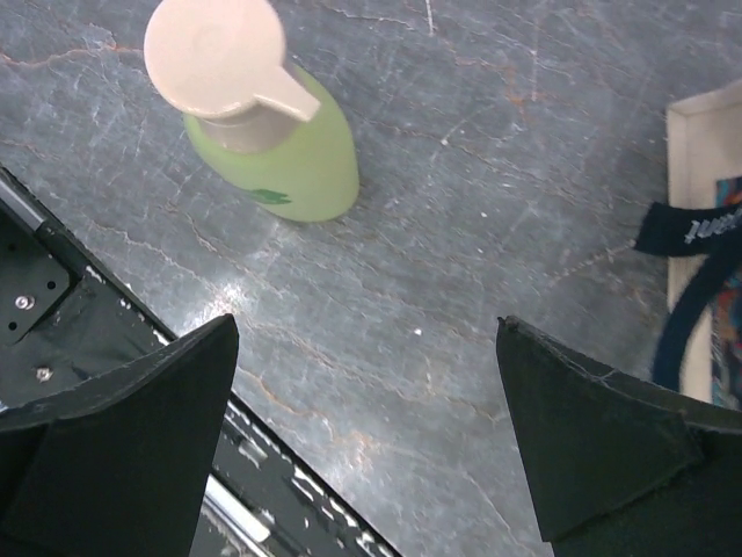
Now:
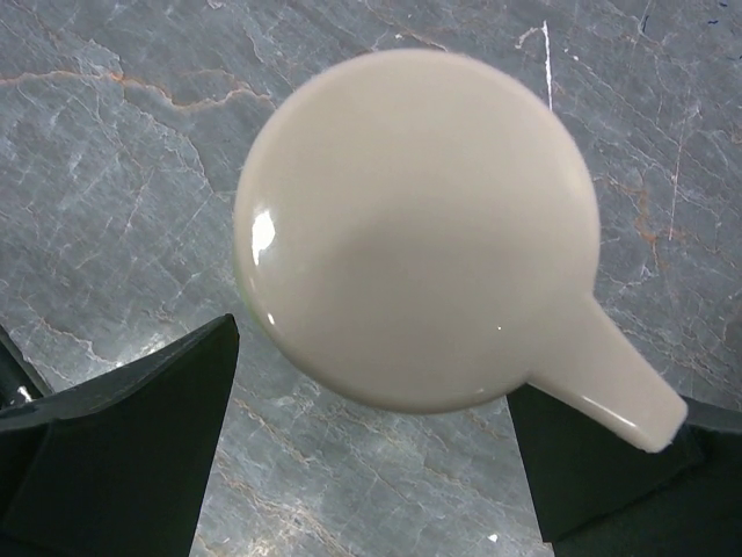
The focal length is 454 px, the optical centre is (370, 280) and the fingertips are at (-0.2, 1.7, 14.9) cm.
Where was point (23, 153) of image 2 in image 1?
[60, 111]
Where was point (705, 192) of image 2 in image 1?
[560, 59]
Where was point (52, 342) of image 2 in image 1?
[102, 235]
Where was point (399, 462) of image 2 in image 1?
[345, 286]
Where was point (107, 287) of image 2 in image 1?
[130, 194]
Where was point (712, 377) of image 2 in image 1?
[575, 200]
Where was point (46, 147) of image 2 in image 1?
[75, 105]
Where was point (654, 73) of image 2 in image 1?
out of view
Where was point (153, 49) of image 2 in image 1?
[133, 22]
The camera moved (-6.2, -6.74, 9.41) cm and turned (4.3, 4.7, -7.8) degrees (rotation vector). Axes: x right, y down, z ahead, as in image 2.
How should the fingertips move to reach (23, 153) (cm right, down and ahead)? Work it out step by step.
Same point in image 1: (60, 111)
Lens distortion: small
Without the rotation = (60, 111) rotated by (-4.3, -4.7, 7.8) degrees = (37, 96)
Shift in y = 96 − 153 = -57 px
Pixels from centre = 96 − 280 = -184 px
Depth = (focal length × move down − pixels from centre × move ahead) / shift = (454 × (-6.74) − (-184) × 9.41) / (-57) = (-3059.96 − (-1731.44)) / (-57) = -1328.52 / (-57) = 23.3 cm
Right of the camera ≈ -18.1 cm
Down from the camera ≈ -6.6 cm
From the fingertips = (right, down, depth) − fingertips = (-18.1, -6.6, 23.3) − (-0.2, 1.7, 14.9) = (-17.9, -8.3, 8.4) cm
Between the fingers? no
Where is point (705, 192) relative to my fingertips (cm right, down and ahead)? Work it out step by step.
Same point in image 1: (560, 59)
Lens distortion: small
Without the rotation = (560, 59) rotated by (-4.3, -4.7, 7.8) degrees = (537, 129)
Shift in x = 537 − 705 = -168 px
Pixels from centre = 537 − 370 = 167 px
Depth = (focal length × move right − pixels from centre × move ahead) / shift = (454 × (-6.2) − 167 × 9.41) / (-168) = (-2814.8 − 1571.47) / (-168) = -4386.27 / (-168) = 26.1 cm
Right of the camera ≈ 19.5 cm
Down from the camera ≈ -5.1 cm
From the fingertips = (right, down, depth) − fingertips = (19.5, -5.1, 26.1) − (-0.2, 1.7, 14.9) = (19.7, -6.8, 11.2) cm
Between the fingers? no
